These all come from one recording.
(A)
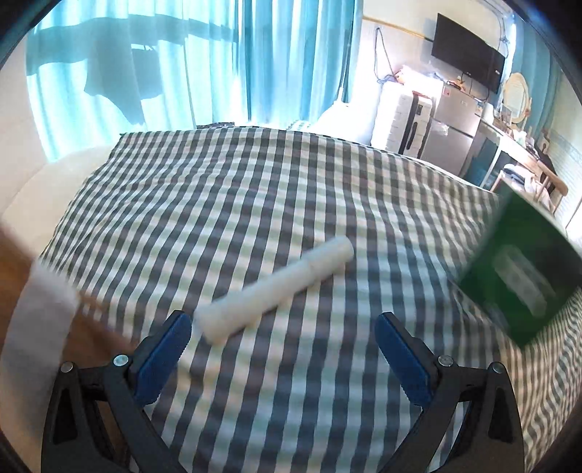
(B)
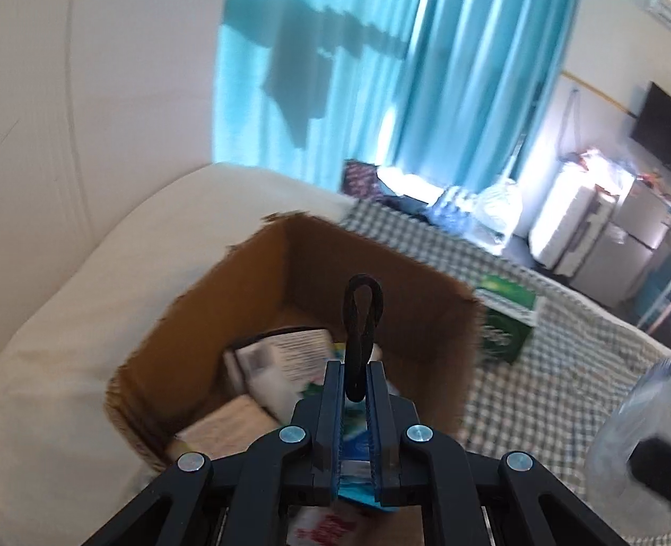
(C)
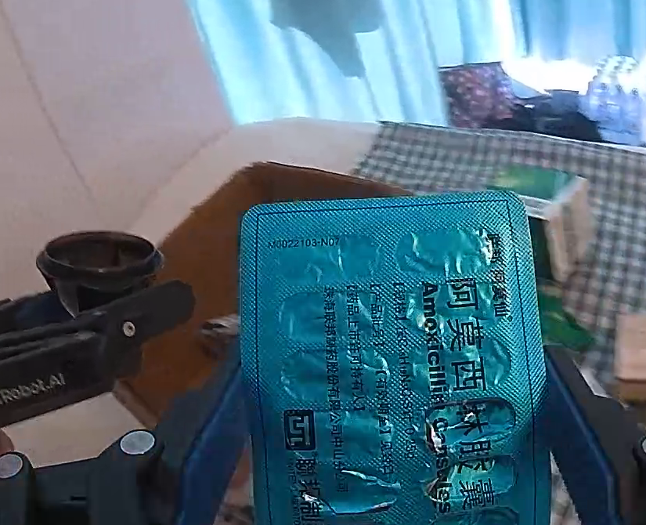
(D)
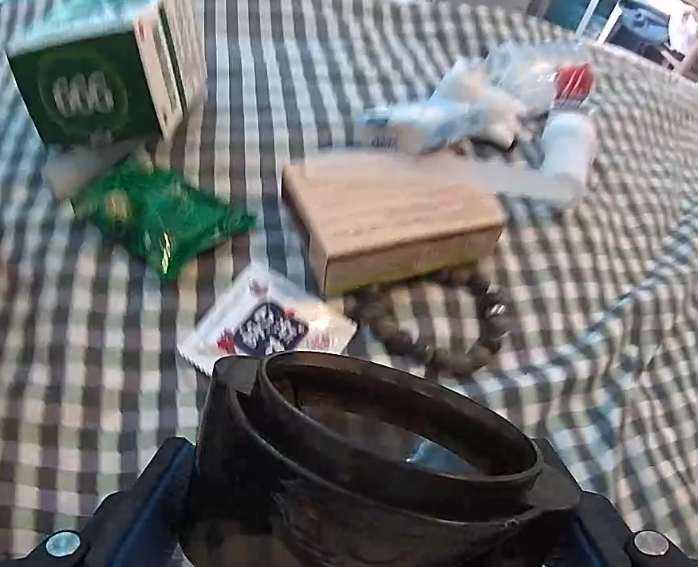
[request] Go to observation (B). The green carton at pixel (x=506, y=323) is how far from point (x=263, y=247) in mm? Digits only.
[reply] 290
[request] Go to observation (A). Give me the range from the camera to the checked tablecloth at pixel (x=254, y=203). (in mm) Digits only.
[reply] 198
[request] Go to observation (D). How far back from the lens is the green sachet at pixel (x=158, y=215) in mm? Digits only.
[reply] 232
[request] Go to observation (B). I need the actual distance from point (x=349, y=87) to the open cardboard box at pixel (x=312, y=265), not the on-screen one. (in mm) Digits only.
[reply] 1087
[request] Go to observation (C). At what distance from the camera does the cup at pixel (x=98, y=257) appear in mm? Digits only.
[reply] 208
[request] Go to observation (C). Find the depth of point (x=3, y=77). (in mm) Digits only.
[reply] 552
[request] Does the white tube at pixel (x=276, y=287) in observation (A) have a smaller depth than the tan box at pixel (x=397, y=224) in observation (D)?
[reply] Yes.
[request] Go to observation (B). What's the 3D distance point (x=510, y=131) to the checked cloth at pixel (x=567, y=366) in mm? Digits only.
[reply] 1783
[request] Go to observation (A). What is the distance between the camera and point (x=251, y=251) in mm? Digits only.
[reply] 171
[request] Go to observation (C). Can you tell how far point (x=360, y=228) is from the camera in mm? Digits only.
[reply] 111
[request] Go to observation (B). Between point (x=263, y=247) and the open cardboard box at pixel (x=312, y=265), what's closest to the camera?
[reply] point (x=263, y=247)
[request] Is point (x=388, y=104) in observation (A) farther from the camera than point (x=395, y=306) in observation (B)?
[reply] Yes.
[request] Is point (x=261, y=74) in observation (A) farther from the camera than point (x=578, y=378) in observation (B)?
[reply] Yes.
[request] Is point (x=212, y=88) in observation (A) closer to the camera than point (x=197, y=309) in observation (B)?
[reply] No.
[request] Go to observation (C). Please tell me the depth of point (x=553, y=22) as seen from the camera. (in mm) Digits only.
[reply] 1795
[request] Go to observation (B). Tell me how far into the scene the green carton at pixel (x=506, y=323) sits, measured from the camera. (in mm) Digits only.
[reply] 351
